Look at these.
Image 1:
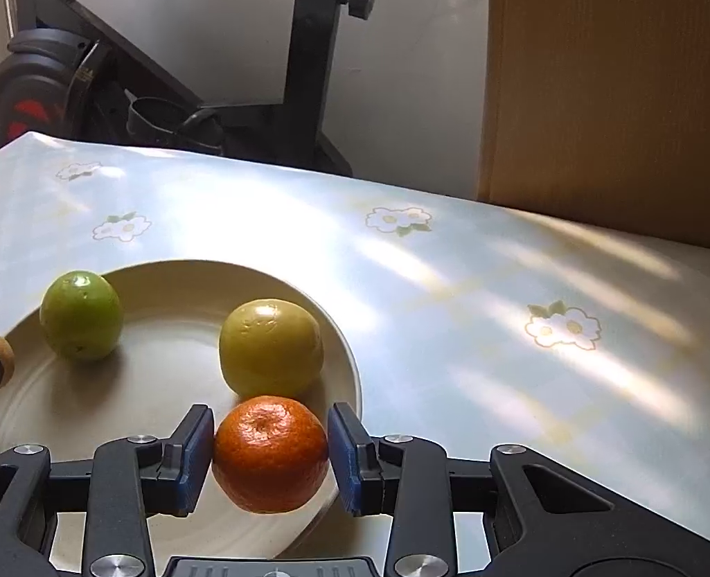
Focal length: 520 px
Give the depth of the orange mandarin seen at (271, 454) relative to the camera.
The orange mandarin seen at (271, 454) has a depth from the camera of 12cm.
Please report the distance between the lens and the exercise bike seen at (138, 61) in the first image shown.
The exercise bike seen at (138, 61) in the first image shown is at a depth of 82cm.
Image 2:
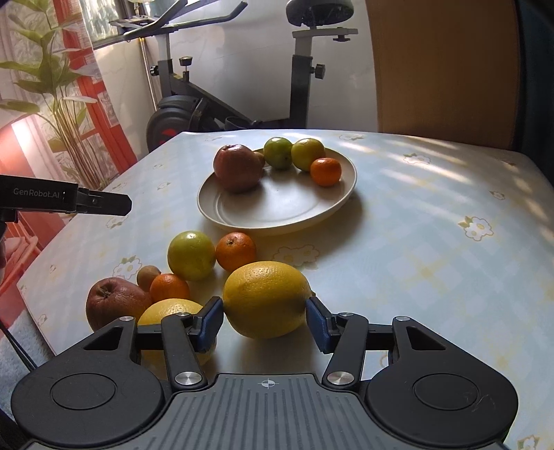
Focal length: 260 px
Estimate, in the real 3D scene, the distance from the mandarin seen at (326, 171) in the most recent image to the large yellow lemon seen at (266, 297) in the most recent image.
Going straight from the mandarin seen at (326, 171) in the most recent image to the large yellow lemon seen at (266, 297) in the most recent image covers 23cm.
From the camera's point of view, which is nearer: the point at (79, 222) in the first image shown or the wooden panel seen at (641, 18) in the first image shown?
Of the point at (79, 222) in the first image shown and the wooden panel seen at (641, 18) in the first image shown, the camera is closer to the wooden panel seen at (641, 18) in the first image shown.
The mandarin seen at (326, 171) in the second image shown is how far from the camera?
Along the camera's viewing axis, the mandarin seen at (326, 171) in the second image shown is 31cm out.
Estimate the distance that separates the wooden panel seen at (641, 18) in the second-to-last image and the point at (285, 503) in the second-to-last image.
The wooden panel seen at (641, 18) in the second-to-last image and the point at (285, 503) in the second-to-last image are 37cm apart.
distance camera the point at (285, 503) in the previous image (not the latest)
Along the camera's viewing axis, the point at (285, 503) in the previous image (not the latest) is 13cm out.
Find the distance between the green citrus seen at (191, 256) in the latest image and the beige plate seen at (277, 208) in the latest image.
Taking depth into account, the green citrus seen at (191, 256) in the latest image and the beige plate seen at (277, 208) in the latest image are 13cm apart.
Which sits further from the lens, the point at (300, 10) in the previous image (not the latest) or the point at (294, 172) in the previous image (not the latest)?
For the point at (294, 172) in the previous image (not the latest) versus the point at (300, 10) in the previous image (not the latest), the deeper object is the point at (300, 10) in the previous image (not the latest).
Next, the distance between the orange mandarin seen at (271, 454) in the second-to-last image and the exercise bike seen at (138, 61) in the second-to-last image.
From the orange mandarin seen at (271, 454) in the second-to-last image to the exercise bike seen at (138, 61) in the second-to-last image it is 90cm.
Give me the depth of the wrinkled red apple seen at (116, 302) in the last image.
The range from the camera to the wrinkled red apple seen at (116, 302) in the last image is 18cm.
